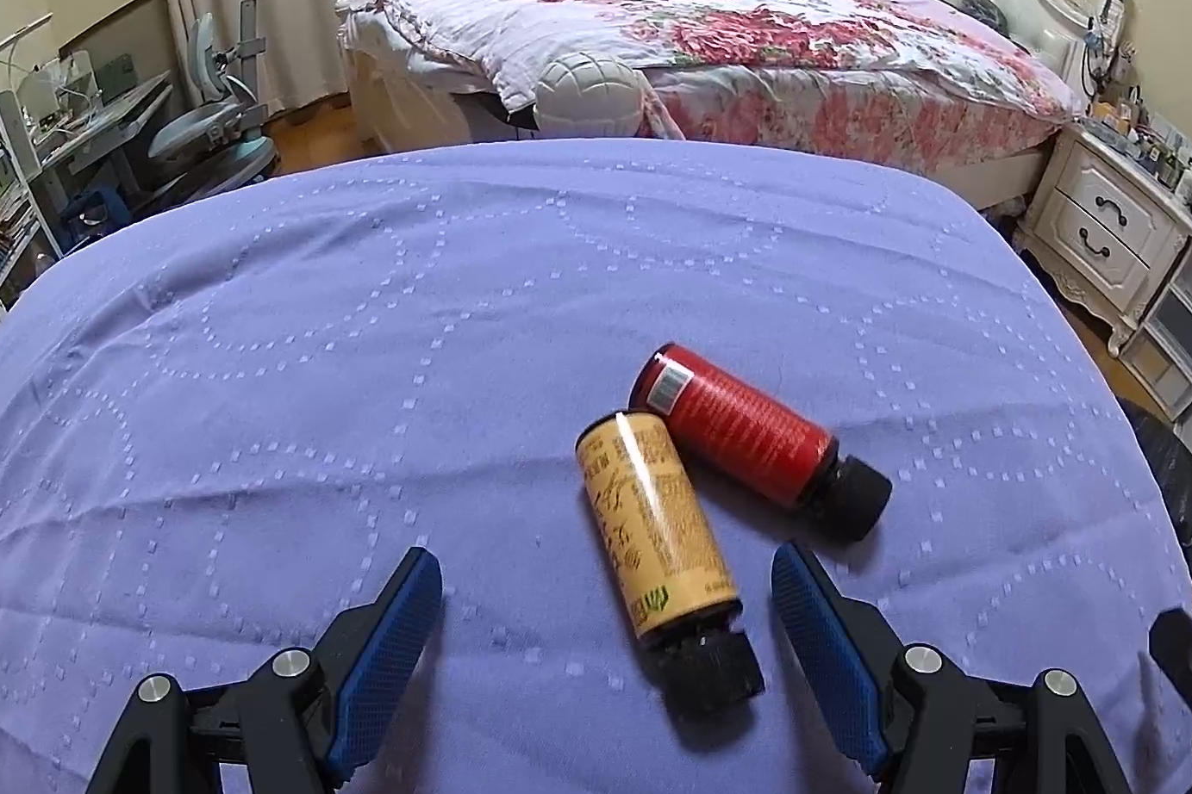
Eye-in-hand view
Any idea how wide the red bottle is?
2.3 centimetres

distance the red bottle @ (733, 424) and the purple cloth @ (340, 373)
12.5 centimetres

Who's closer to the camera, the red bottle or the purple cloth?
the red bottle

